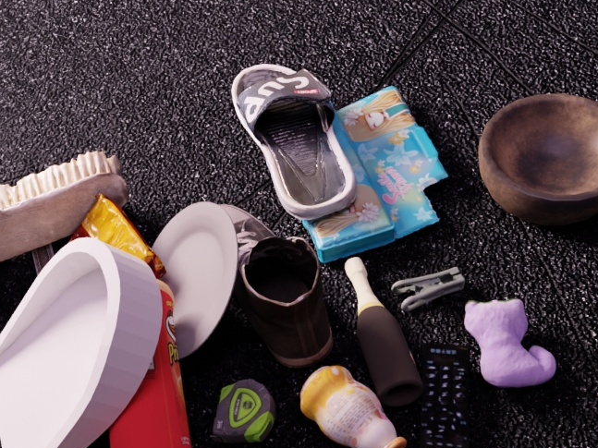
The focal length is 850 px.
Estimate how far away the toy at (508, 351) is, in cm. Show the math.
Opposite edges: (467, 303), (553, 375)
True size parallel to the image plane: about 11.4 cm
Apparent size = sqrt((553 - 467)^2 + (375 - 303)^2) = 112 px
Distance = focal length * true size / apparent size = 850 * 11.4 / 112 = 86.5 cm
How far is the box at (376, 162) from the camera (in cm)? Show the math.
Opposite edges: (302, 223), (440, 159)
True size parallel to the image plane: about 18.3 cm
Apparent size = sqrt((440 - 302)^2 + (223 - 159)^2) = 152 px
Distance = focal length * true size / apparent size = 850 * 18.3 / 152 = 102.3 cm
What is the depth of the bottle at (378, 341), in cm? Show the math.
Opposite edges: (355, 256), (404, 406)
True size parallel to the image plane: about 16.6 cm
Apparent size = sqrt((404 - 355)^2 + (406 - 256)^2) = 158 px
Distance = focal length * true size / apparent size = 850 * 16.6 / 158 = 89.3 cm
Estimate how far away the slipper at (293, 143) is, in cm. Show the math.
Opposite edges: (268, 64), (320, 218)
True size parallel to the image plane: about 19.6 cm
Apparent size = sqrt((320 - 268)^2 + (218 - 64)^2) = 163 px
Distance = focal length * true size / apparent size = 850 * 19.6 / 163 = 102.2 cm
